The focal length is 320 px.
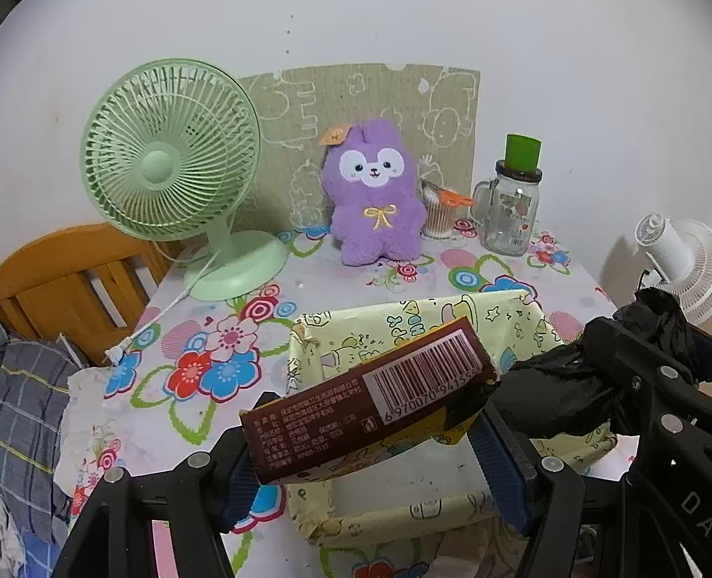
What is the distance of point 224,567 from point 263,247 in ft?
1.550

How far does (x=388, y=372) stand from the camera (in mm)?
80

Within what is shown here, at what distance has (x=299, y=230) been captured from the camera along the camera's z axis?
0.558 m

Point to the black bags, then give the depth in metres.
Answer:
(554,393), 0.109 metres

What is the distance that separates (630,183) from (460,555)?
0.811 meters

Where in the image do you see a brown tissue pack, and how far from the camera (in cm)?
(363, 397), 7.8 cm

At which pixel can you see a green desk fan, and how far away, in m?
(174, 160), 0.258 m

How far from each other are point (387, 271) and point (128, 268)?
1.785ft

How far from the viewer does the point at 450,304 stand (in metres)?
0.239

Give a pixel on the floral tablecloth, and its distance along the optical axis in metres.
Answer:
(226,357), 0.334 metres

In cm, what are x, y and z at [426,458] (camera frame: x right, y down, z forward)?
(5.7, 13.8, 22.7)

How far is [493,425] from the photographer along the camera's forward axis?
8.4cm

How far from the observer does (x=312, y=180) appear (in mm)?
516

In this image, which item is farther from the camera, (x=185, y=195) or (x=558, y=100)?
(x=558, y=100)

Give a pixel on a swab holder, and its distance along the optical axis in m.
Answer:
(441, 212), 0.477 m

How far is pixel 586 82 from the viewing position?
38.5 centimetres

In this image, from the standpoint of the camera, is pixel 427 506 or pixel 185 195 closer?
pixel 427 506

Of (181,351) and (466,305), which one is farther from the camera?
(181,351)

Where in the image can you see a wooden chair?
(61, 278)

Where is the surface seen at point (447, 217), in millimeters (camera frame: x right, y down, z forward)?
(146, -116, 486)

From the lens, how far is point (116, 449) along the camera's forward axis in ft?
0.762

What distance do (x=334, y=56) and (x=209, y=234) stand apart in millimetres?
329

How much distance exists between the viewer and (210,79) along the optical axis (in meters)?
0.235
